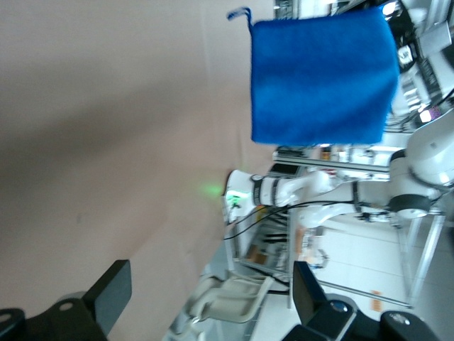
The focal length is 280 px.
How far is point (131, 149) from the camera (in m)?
0.63
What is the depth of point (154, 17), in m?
0.65
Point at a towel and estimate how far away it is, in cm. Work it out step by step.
Position in the image: (323, 75)
Opposite edges: (250, 76), (399, 76)
Size in pixels = 399 - 250 = 149 px
Real size ≈ 16.0 cm
Distance from the camera = focal length * real size / size in pixels = 280 * 16.0 / 149 = 30.1 cm
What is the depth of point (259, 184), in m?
1.14
